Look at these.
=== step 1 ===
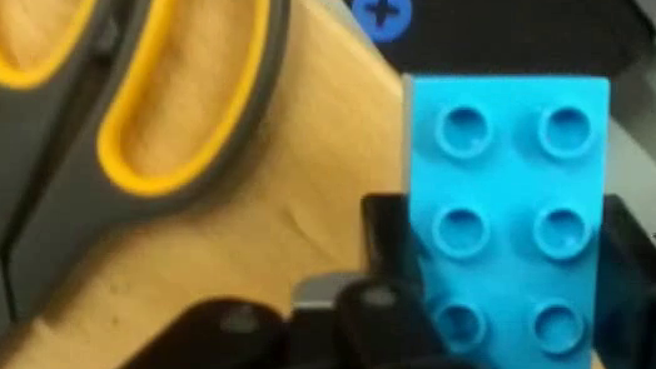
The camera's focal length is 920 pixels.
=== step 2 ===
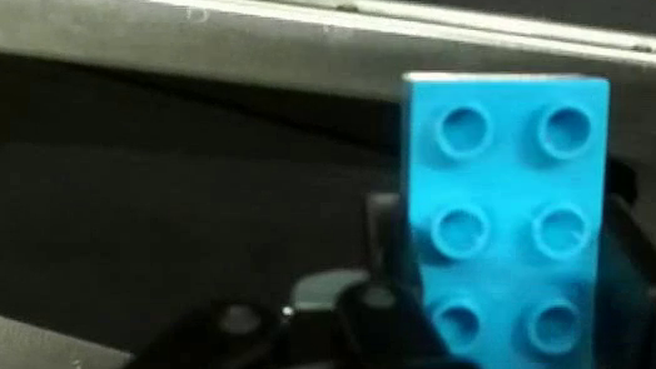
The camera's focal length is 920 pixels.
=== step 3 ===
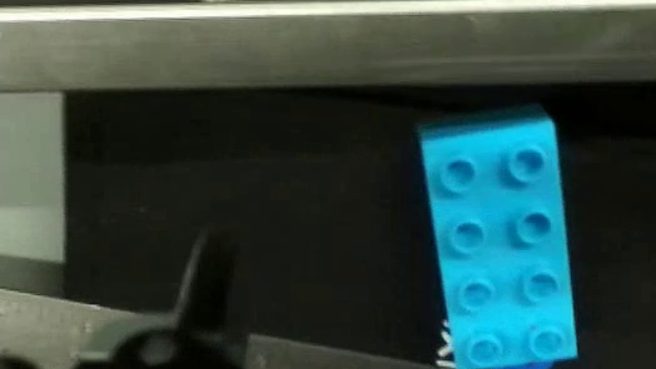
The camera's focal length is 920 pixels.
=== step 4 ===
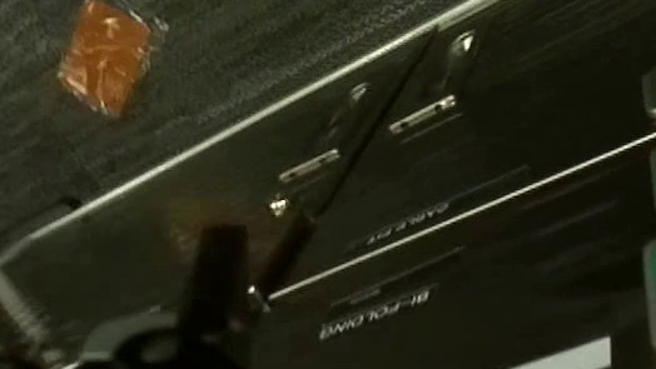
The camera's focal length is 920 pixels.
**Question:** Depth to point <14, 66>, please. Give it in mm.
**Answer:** 1229 mm

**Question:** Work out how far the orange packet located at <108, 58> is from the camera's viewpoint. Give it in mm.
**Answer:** 1188 mm

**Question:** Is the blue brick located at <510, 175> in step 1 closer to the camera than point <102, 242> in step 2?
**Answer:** Yep

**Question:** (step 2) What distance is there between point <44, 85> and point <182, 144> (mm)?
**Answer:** 41 mm

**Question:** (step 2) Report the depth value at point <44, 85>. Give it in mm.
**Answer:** 260 mm

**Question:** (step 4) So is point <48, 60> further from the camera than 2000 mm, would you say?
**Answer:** Nope

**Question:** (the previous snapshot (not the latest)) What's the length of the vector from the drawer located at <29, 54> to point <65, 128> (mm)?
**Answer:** 65 mm

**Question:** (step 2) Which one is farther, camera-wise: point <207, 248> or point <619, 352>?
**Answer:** Point <207, 248>

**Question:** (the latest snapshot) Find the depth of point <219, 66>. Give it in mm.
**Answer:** 1151 mm

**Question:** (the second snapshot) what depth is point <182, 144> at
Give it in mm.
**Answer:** 263 mm

